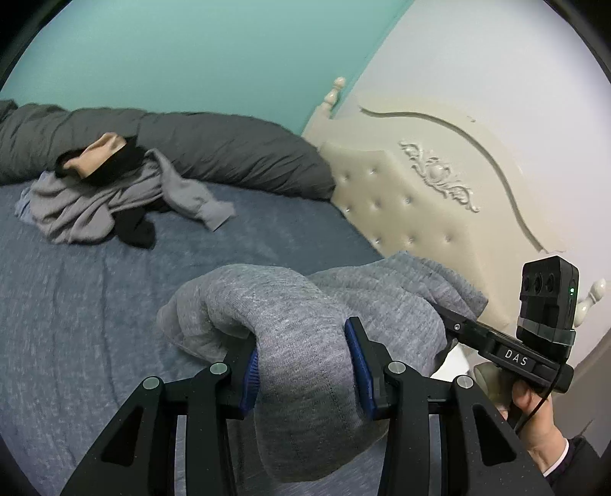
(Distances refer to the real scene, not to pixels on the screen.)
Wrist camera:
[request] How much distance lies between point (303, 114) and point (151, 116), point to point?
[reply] 780 millimetres
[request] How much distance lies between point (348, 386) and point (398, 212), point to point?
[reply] 822 millimetres
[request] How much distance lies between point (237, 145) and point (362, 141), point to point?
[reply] 528 millimetres
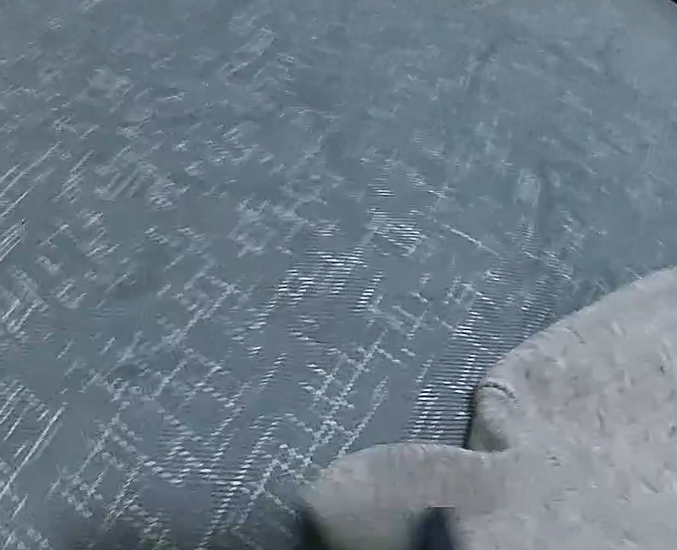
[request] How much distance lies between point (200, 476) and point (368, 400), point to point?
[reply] 54 millimetres
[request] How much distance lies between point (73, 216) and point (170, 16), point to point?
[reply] 156 millimetres
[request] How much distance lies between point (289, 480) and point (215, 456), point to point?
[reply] 22 millimetres
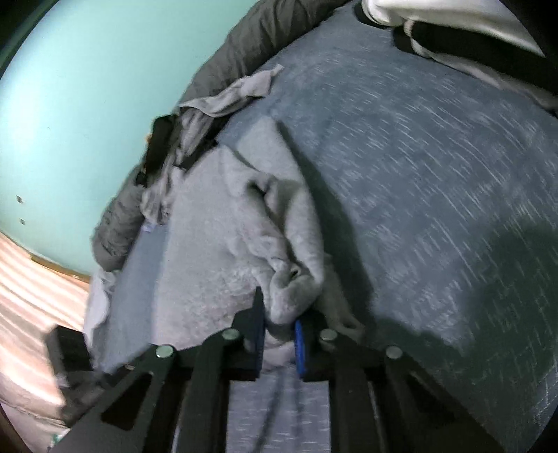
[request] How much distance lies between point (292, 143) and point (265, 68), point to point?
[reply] 467 millimetres
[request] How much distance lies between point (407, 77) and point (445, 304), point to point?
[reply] 211 millimetres
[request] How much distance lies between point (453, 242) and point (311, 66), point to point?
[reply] 396 millimetres
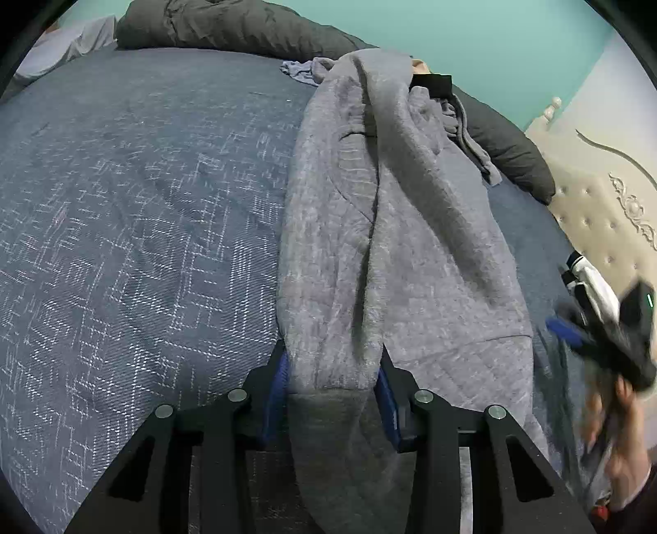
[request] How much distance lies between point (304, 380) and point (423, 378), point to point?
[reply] 63 millimetres
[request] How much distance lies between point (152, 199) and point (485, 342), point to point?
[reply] 231 millimetres
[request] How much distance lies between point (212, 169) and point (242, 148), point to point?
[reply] 45 millimetres
